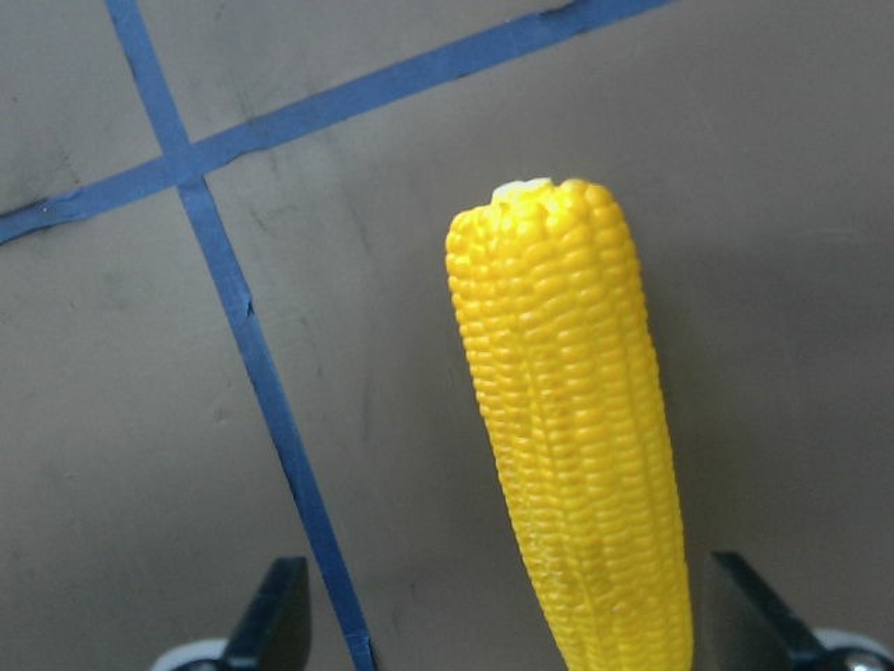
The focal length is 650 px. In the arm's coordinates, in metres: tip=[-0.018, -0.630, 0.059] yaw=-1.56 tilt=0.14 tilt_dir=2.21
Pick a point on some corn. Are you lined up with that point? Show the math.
Corn: at (541, 259)
Going straight down, the gripper lands at: (504, 518)
Gap right in the image ≈ 0.009 m
Gap up in the image ≈ 0.075 m
Image right, in the arm's axes = (cos(yaw), sin(yaw)) = (cos(-1.56), sin(-1.56)) = (0.011, -1.000)
Image up, in the arm's axes = (-sin(yaw), cos(yaw)) = (1.000, 0.011)
Move = gap right * image right + gap up * image up = 0.009 * (0.011, -1.000) + 0.075 * (1.000, 0.011) = (0.075, -0.008) m
New position = tip + move = (-0.018, -0.630) + (0.075, -0.008) = (0.057, -0.638) m
Distance to move = sqrt(0.075^2 + (-0.008)^2) = 0.075 m
Lined up (within 0.02 m)? 0.075 >= 0.02, so no
